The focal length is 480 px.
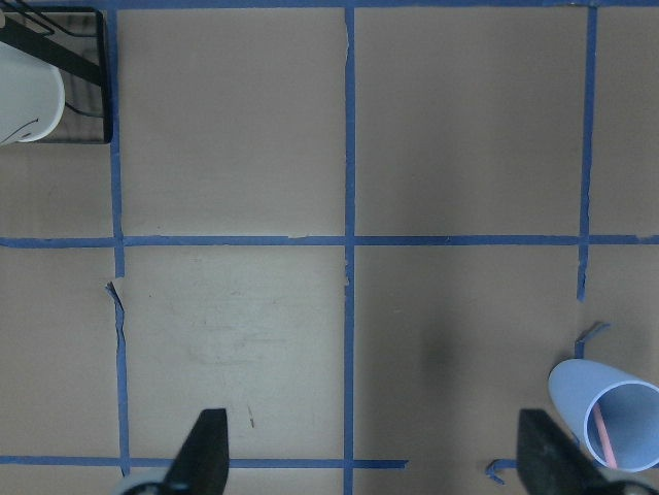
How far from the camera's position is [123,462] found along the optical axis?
517mm

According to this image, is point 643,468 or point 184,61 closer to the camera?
point 643,468

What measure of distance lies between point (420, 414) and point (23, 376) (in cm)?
42.9

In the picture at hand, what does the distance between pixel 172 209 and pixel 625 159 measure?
0.470 metres

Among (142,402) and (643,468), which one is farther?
(142,402)

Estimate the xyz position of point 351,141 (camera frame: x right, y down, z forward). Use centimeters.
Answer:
(1.8, -10.8, 48.9)

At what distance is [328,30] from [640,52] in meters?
0.316

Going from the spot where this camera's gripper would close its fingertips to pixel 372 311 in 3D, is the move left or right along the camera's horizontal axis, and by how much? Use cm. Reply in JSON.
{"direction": "right", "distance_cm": 2.8}

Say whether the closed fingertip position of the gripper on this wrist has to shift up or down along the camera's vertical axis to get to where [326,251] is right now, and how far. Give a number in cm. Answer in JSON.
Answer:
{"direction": "up", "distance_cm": 5.4}

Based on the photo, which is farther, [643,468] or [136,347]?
[136,347]

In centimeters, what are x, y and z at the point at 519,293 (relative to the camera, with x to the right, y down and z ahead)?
(19.4, 4.9, 49.8)

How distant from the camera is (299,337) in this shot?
1.654 ft

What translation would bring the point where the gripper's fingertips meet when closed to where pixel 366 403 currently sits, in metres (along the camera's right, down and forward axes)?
(0.022, 0.109, 0.347)

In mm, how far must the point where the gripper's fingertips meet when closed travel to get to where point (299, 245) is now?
345

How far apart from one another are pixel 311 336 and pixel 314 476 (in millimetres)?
154

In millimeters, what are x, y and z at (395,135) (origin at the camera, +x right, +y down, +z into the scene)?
(63, -114, 488)

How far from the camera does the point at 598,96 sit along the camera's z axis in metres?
0.483

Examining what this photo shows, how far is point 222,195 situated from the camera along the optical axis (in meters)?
0.495

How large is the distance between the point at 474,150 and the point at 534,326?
0.195 m

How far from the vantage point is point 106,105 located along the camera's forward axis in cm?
48.5

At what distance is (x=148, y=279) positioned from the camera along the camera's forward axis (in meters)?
0.502

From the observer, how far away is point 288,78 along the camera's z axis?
48.5 cm

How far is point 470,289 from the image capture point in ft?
1.635

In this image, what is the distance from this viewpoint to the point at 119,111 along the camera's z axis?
489 mm

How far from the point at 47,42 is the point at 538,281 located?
1.644 ft
